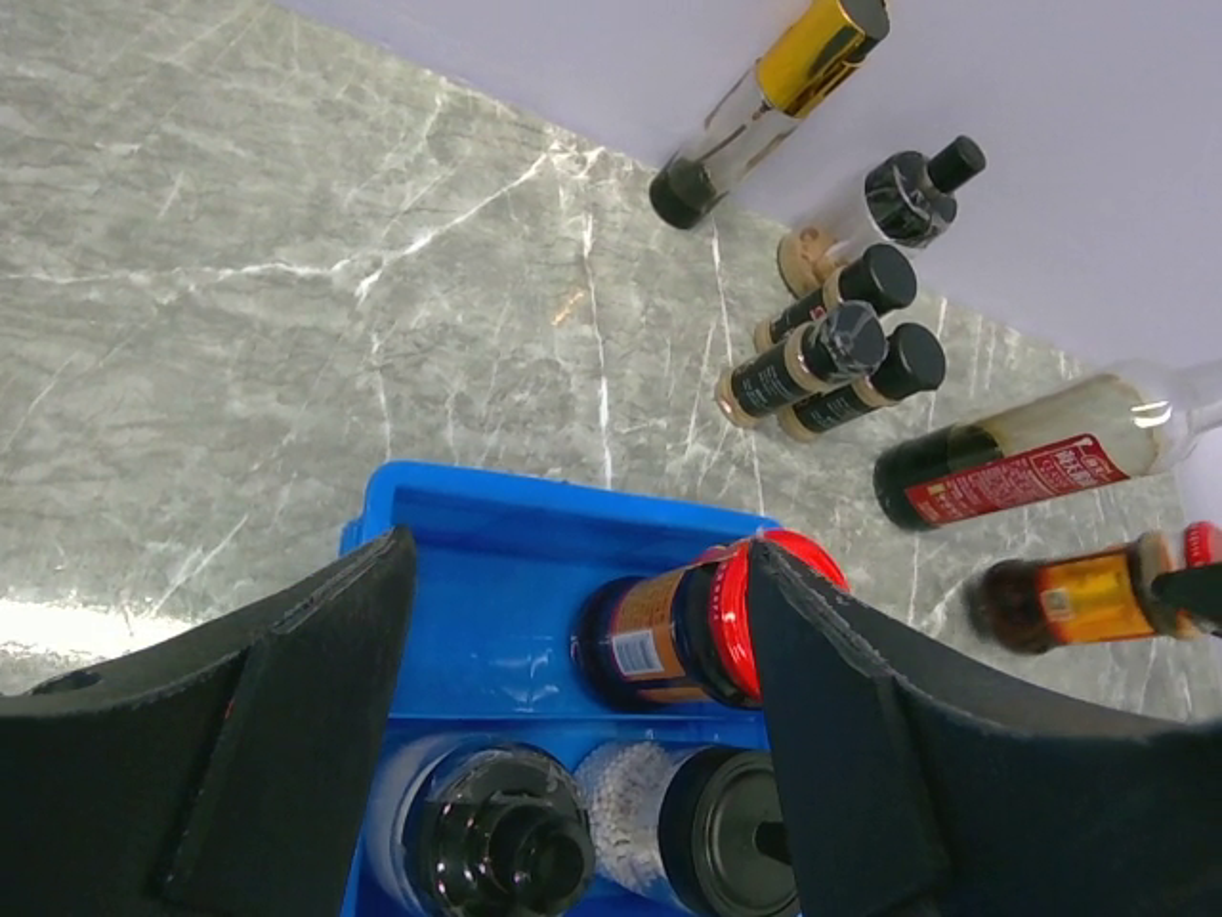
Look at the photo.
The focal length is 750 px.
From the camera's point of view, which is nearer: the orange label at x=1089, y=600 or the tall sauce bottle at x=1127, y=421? tall sauce bottle
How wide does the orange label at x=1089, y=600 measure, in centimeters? 5.6
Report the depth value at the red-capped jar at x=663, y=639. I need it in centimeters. 30.2
